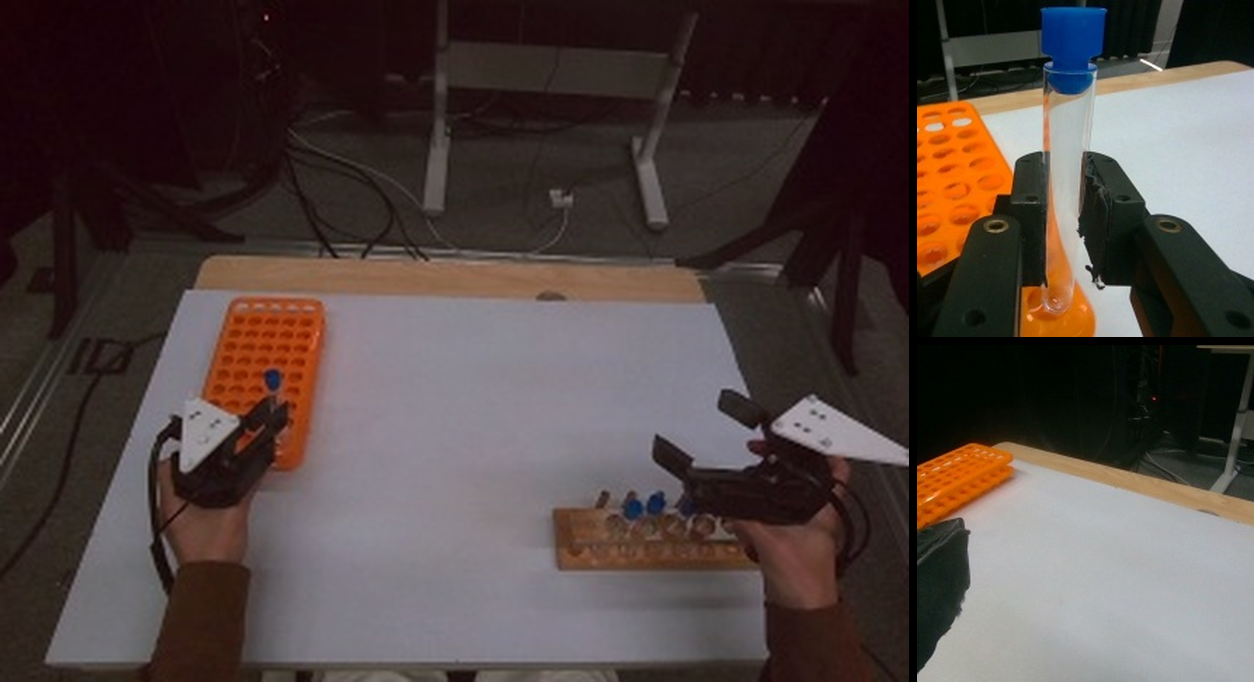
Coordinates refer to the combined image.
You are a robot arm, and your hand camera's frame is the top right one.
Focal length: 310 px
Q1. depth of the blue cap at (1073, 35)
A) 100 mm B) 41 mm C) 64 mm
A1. C)

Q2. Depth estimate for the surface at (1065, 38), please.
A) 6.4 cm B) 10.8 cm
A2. A)

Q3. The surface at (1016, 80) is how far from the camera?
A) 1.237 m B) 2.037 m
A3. B)

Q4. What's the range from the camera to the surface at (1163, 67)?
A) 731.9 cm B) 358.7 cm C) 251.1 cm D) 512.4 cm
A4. C)

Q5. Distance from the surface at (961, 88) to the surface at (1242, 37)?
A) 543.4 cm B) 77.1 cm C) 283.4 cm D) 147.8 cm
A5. D)

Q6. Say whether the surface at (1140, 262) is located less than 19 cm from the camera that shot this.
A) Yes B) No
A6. A)

